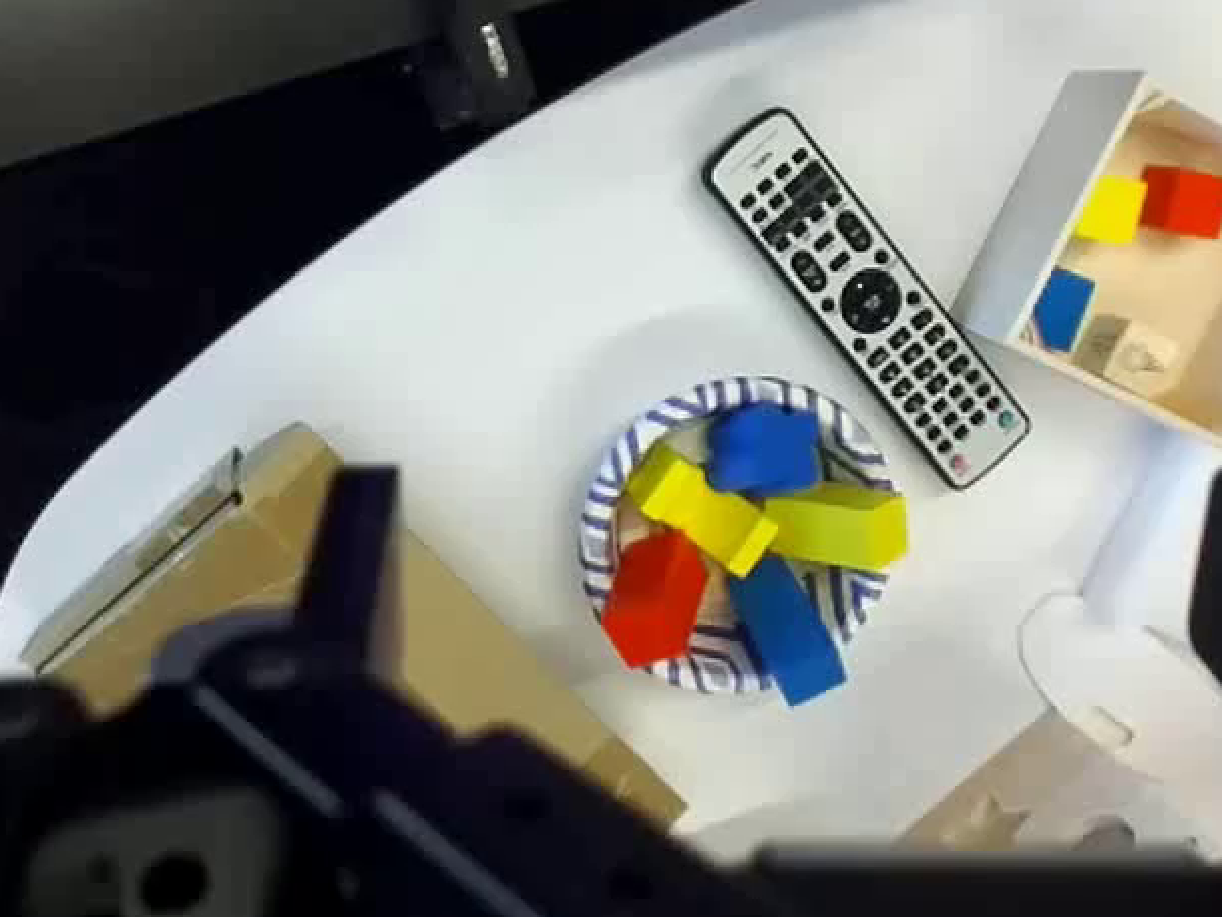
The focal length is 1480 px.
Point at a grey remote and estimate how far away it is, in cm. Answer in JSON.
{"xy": [776, 184], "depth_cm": 66.4}
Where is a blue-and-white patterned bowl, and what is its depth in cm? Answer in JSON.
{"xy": [722, 670], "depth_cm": 69.3}
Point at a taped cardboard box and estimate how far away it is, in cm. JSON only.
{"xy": [214, 566], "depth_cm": 61.5}
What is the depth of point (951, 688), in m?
0.753
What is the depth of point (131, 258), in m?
1.411
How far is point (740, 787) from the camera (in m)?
0.745
